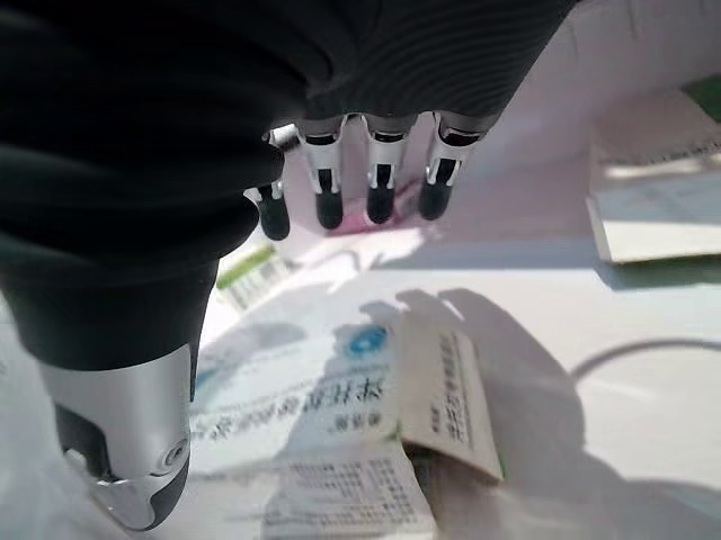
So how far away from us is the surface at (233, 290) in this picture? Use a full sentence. The estimated depth of the surface at (233, 290) from the camera is 291 millimetres.
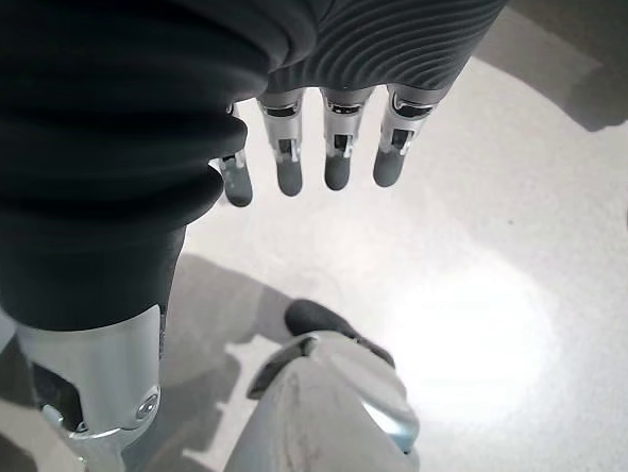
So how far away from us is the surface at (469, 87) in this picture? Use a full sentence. The estimated depth of the surface at (469, 87) from the camera is 546 millimetres.
